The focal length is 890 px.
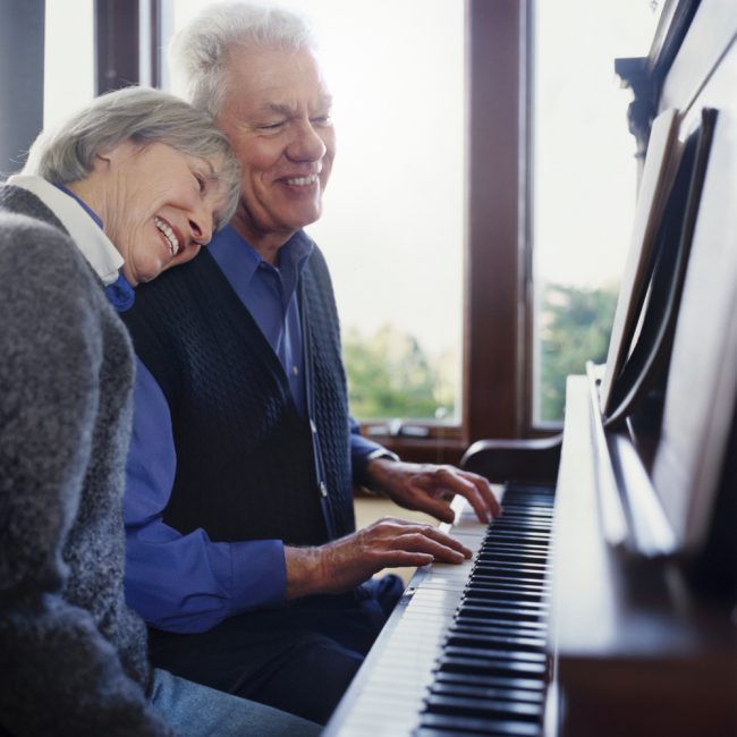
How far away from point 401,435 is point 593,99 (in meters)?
1.09

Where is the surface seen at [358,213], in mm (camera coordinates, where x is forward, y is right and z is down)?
(2650, -29, -463)

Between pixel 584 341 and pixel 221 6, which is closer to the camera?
pixel 221 6

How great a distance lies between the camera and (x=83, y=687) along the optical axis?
2.49 feet

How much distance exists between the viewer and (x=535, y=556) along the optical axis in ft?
3.87

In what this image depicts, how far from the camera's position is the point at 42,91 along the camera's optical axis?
2.45m

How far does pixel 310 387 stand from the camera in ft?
5.15

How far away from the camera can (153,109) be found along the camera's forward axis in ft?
3.78

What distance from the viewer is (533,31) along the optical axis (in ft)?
8.09

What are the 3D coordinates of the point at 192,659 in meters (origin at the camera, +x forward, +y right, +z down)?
(1.22, -0.24, 0.40)

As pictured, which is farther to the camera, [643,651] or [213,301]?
[213,301]

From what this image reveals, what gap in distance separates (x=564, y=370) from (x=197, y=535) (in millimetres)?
1527

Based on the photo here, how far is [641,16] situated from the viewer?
93.1 inches

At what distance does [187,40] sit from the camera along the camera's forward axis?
1.58m

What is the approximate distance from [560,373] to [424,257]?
1.71 feet

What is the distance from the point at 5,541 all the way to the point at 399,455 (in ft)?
6.29

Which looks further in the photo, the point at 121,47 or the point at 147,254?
the point at 121,47

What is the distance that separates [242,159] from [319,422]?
0.49 m

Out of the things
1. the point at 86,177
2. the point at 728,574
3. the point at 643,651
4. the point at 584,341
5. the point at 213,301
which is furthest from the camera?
the point at 584,341

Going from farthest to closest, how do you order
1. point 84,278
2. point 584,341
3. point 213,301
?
point 584,341 → point 213,301 → point 84,278

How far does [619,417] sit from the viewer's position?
3.67 ft

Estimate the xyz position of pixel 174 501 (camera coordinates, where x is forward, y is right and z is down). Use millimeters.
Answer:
(1375, -302, 207)

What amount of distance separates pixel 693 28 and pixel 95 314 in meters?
0.87
